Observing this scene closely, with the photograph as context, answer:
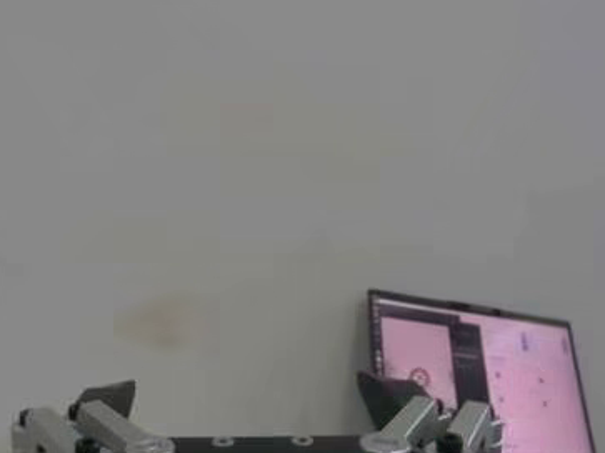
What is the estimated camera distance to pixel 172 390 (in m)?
0.670

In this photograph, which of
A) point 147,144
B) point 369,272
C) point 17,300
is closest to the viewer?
point 17,300

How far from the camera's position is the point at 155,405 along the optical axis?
659 mm

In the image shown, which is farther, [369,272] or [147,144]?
[369,272]

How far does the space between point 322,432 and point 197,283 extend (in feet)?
0.855

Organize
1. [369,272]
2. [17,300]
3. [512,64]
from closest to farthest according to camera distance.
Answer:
[17,300], [369,272], [512,64]

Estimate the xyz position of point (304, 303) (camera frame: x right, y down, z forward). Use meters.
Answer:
(0.000, 0.106, 0.752)

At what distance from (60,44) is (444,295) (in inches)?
24.91

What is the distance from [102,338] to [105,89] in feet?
1.040

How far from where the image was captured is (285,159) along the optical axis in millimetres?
766

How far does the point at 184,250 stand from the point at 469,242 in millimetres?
434

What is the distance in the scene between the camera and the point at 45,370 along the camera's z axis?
2.030 feet

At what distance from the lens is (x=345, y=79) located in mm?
814

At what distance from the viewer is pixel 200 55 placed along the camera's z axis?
2.414ft

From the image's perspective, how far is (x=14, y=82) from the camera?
0.644 m

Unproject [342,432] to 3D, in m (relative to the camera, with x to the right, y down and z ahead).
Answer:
(0.052, 0.279, 0.742)

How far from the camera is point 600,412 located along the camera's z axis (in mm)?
913

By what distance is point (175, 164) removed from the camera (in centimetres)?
70.8

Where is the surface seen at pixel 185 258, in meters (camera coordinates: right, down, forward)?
(-0.152, 0.042, 0.699)

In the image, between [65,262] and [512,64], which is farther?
[512,64]

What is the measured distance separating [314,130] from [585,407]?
1.883 feet

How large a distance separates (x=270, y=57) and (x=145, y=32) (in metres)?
0.173
